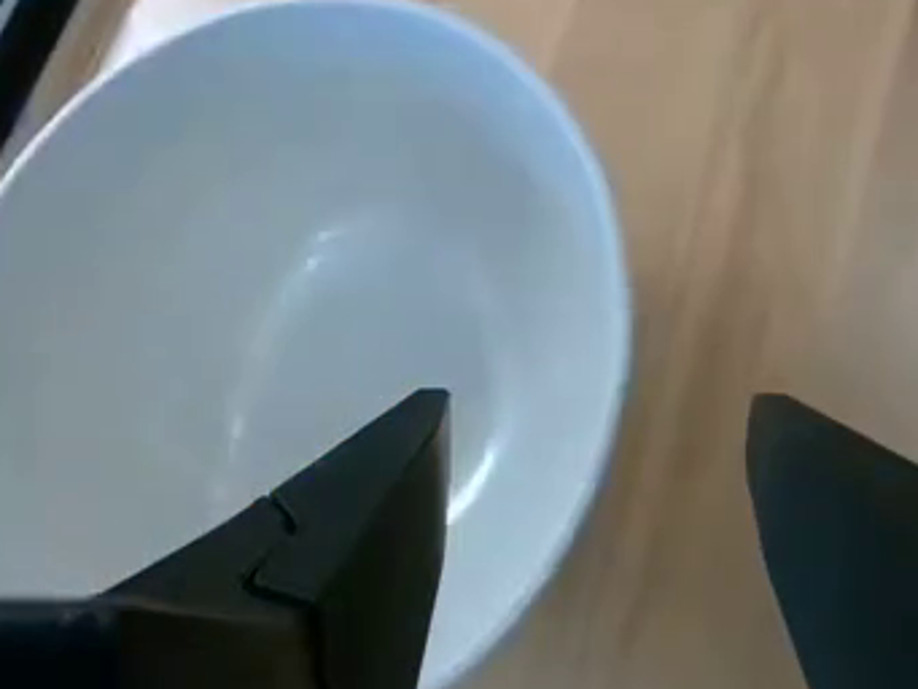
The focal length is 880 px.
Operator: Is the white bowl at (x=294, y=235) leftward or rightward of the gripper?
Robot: left
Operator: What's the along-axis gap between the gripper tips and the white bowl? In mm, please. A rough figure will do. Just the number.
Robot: 134
